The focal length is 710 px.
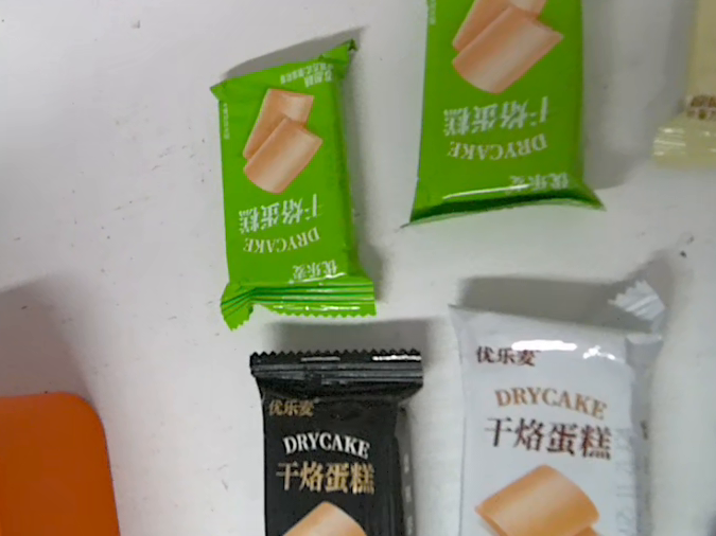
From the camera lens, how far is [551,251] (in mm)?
210

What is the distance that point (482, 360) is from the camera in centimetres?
19.9

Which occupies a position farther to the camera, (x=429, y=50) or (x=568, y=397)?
(x=429, y=50)

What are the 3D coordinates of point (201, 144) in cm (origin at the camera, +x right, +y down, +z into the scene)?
(-5.9, -4.3, 25.6)

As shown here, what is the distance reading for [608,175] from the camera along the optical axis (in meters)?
0.206

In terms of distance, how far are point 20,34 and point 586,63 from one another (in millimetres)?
232

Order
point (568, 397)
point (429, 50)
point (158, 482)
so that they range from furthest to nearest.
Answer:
1. point (158, 482)
2. point (429, 50)
3. point (568, 397)

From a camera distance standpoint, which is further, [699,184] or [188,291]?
[188,291]

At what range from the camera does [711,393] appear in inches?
7.63

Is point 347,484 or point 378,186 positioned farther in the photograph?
point 378,186

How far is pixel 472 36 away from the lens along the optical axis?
0.208 meters

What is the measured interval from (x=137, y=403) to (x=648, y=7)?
0.203 metres

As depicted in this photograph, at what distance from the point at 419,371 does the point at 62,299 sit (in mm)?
149

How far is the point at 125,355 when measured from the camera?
10.19 inches

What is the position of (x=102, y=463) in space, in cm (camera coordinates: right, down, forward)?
(-9.4, 6.6, 25.4)

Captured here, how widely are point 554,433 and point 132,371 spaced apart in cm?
14.8

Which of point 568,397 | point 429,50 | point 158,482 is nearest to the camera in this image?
point 568,397

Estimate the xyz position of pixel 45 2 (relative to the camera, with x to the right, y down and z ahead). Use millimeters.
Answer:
(-136, -108, 290)

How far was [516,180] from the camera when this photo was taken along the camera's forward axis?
19.9 centimetres

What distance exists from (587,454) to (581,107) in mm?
84

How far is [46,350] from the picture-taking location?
27.3 centimetres

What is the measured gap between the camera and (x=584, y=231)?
0.207 m

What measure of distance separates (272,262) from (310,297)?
0.64 inches
